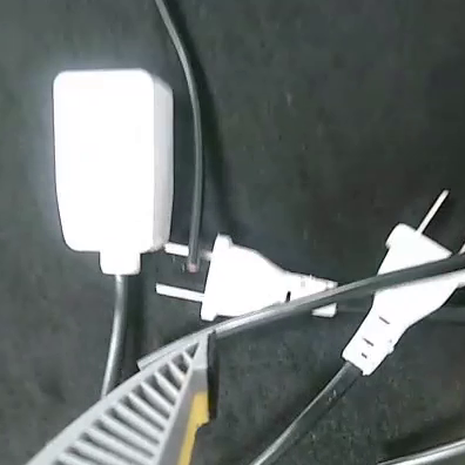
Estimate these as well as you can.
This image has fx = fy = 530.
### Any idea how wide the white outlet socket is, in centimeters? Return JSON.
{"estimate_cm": 3.3}

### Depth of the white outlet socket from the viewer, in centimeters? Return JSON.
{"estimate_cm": 14.8}

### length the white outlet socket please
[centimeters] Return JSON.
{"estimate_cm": 5.7}

